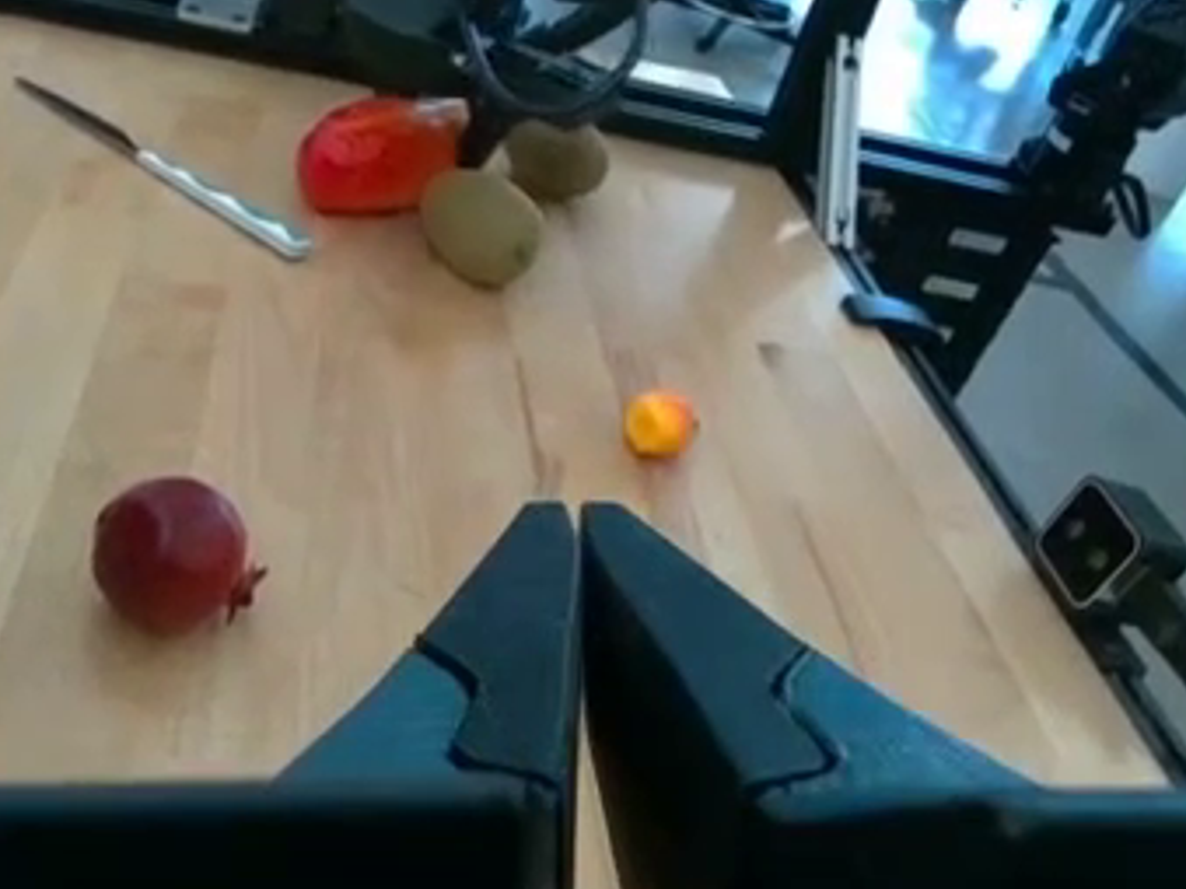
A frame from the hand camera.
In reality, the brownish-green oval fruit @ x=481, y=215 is 6.8 centimetres wide.
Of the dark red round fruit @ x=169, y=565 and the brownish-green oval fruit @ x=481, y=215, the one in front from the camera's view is the dark red round fruit.
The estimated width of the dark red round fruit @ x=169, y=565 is 4.7 centimetres.
